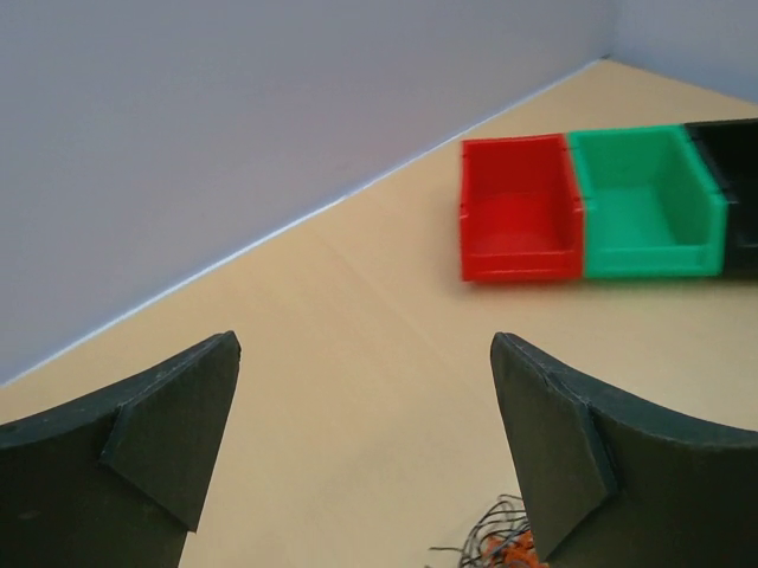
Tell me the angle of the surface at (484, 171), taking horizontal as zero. 86°
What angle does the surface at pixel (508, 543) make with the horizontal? 22°
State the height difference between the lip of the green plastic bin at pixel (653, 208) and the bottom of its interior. 75 millimeters
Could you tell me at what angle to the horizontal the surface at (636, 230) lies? 1°
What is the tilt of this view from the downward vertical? 43°
